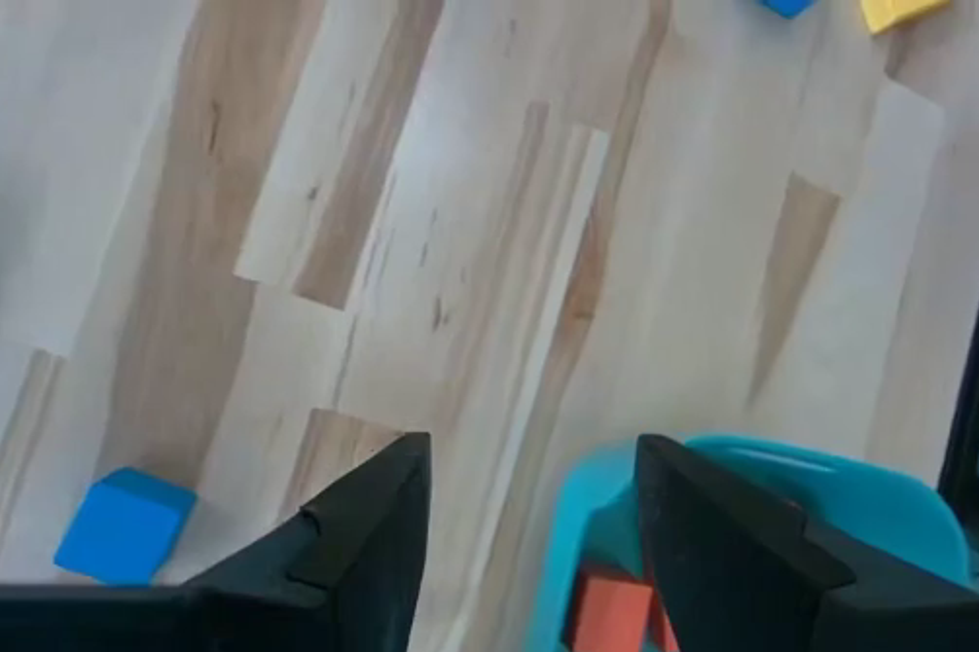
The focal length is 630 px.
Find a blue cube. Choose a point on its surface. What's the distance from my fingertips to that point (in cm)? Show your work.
Where the fingertips would meet: pixel (545, 466), depth ≈ 11.0 cm
Blue cube: pixel (123, 526), depth ≈ 20.7 cm
Forward = object depth − fingertip depth = 20.7 − 11.0 = 9.7 cm
Right of the fingertips ≈ -13.0 cm
Down from the fingertips ≈ 3.7 cm
Straight-line distance = √(forward² + right² + down²) = √(9.7² + (-13.0)² + 3.7²) = 16.6 cm
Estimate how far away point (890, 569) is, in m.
0.063
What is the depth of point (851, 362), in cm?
31.7
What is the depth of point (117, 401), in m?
0.234
